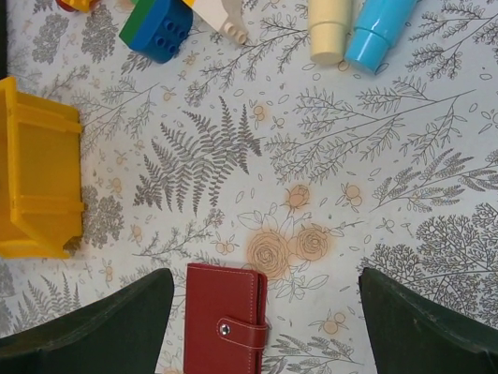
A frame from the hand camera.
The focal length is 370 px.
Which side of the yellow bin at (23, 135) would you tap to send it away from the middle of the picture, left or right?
right
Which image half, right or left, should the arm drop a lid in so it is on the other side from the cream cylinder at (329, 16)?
left
